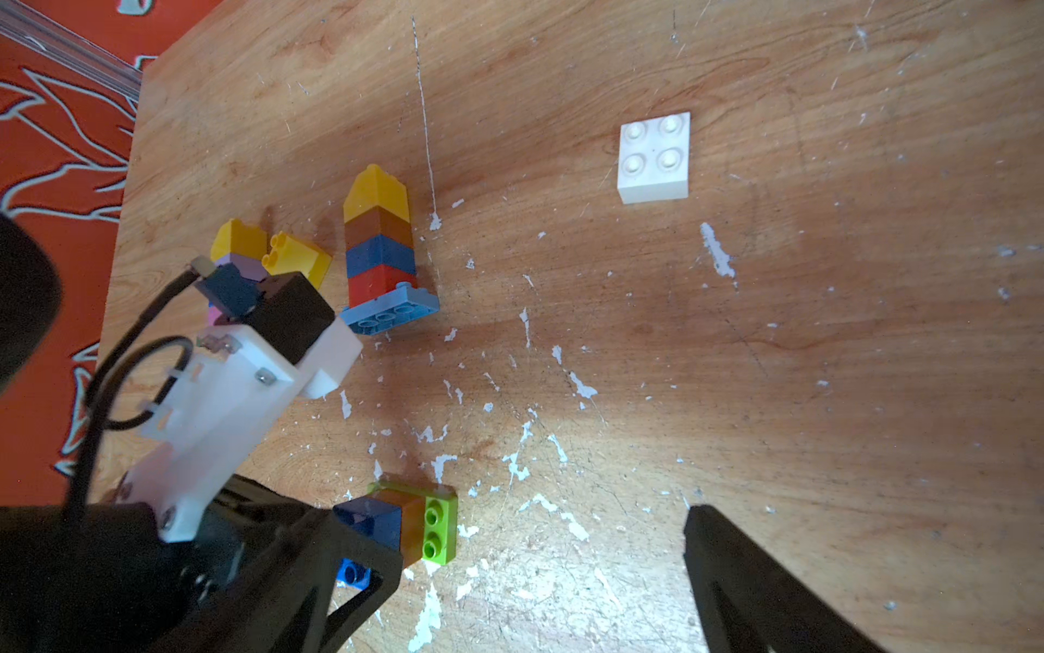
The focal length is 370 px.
Before I pick it up, is the white brick at (654, 158) wider than 1.6cm? True or false?
Answer:
true
What distance is the white brick at (654, 158) from the camera at? Roughly is fine. Use a full sentence.
Answer:
The distance from the camera to the white brick at (654, 158) is 18cm.
